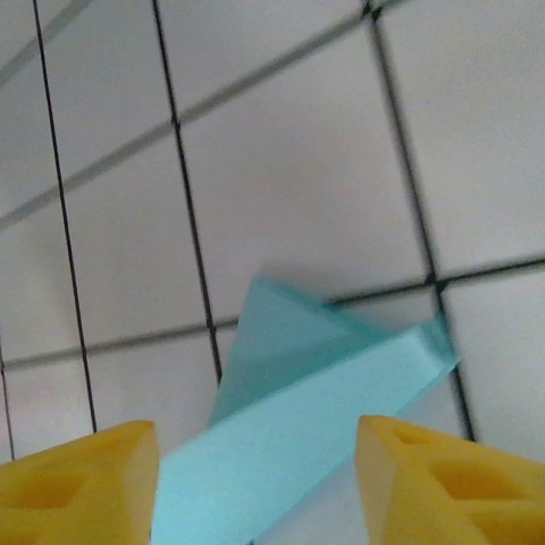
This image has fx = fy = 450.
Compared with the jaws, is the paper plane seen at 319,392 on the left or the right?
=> right
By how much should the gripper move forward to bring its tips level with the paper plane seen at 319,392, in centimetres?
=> 6.0 cm
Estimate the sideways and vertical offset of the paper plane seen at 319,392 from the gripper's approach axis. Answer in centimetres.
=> 2.5 cm to the right / 3.8 cm down
